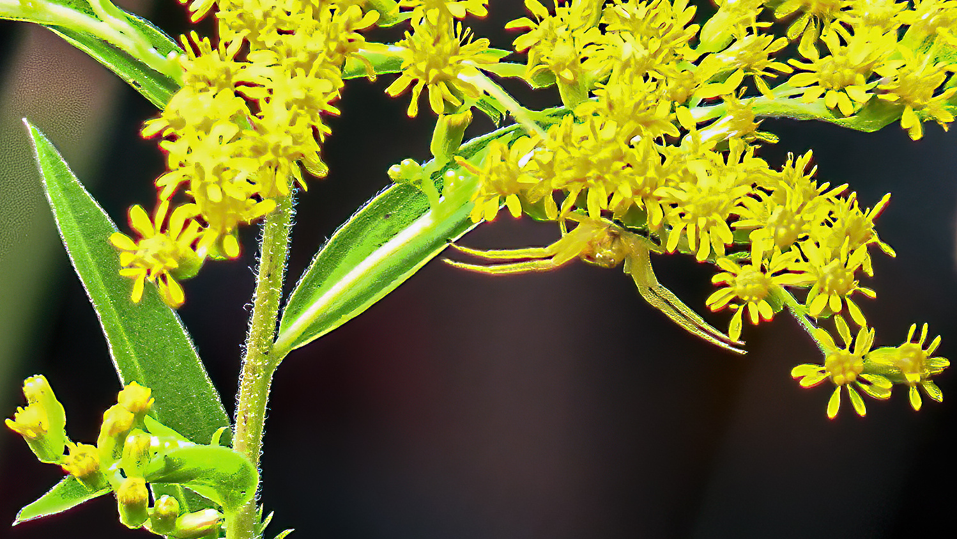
### how far is the yellow crab spider near column 603, row 255 from the green leaf near column 130, row 321 in real life
A rough figure will do.
roughly 4 centimetres

### So how long's the green leaf near column 130, row 321? A rough figure will do.
Looks like 3 centimetres.

### The yellow crab spider — how long is it? A rough figure will do.
It's 2 centimetres long.

